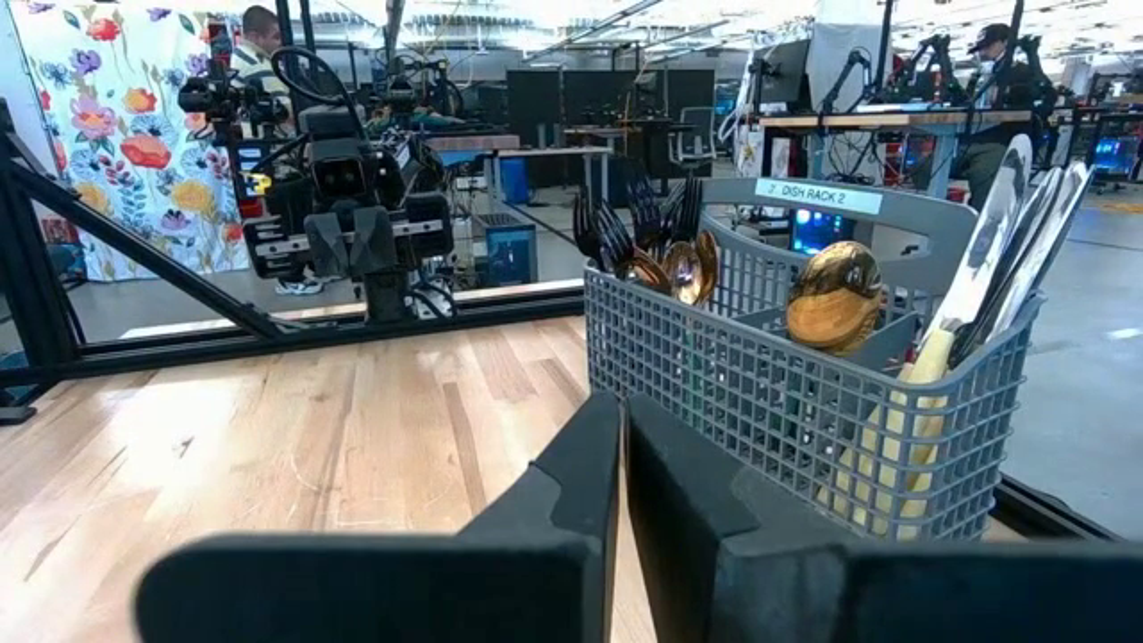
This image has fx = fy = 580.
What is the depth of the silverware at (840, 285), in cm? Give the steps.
Physical size ≈ 5.9 cm
Endpoints: (819, 351), (856, 241)
Size in pixels = √((856 − 819)² + (351 − 241)²) = 116 px
Distance from the camera = focal length × physical size ÷ size in pixels = 580 × 5.9 ÷ 116 = 29.5 cm
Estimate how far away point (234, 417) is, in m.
0.536
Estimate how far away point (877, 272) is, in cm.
28.5
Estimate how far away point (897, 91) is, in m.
3.065
